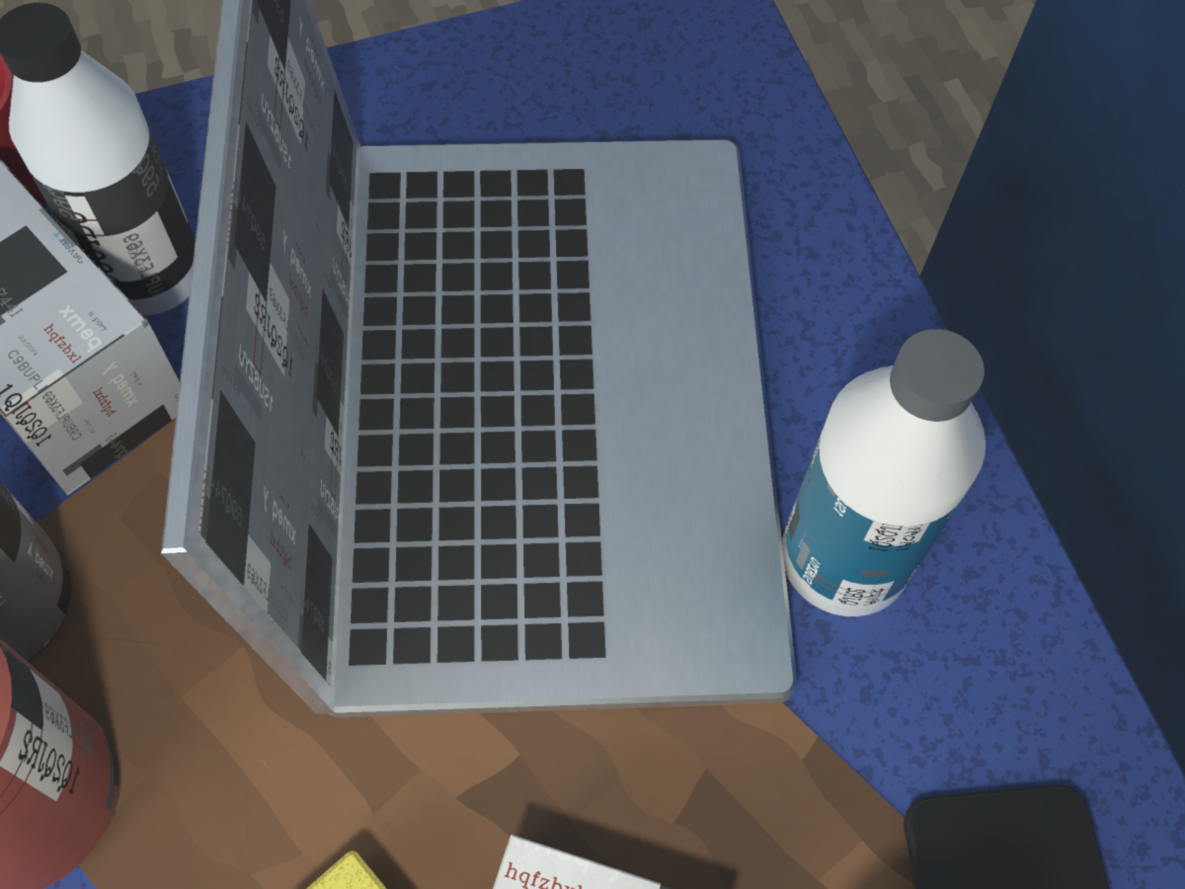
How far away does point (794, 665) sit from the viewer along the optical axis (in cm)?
59.2

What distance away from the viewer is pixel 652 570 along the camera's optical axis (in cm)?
60.8

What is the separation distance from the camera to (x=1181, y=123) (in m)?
0.845

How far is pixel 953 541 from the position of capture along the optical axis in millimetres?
632

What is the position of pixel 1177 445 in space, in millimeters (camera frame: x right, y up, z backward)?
(409, -1, -949)

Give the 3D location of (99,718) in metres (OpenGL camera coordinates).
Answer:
(-0.213, -0.118, -0.586)

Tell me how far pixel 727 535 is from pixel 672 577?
0.106ft

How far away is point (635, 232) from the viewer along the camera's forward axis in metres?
0.690

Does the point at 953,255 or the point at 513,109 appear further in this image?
the point at 953,255

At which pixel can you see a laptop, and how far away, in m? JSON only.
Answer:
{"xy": [471, 409], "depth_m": 0.641}

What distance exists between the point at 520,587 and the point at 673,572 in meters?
0.069

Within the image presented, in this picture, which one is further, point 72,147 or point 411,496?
point 411,496

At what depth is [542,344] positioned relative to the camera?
25.91 inches

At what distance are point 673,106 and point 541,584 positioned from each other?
0.960ft

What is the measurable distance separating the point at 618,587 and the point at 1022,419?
66.3 cm

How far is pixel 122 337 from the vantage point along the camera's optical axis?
57.9 cm

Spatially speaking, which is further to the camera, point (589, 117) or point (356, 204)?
point (589, 117)

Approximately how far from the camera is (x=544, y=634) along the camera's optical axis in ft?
1.945
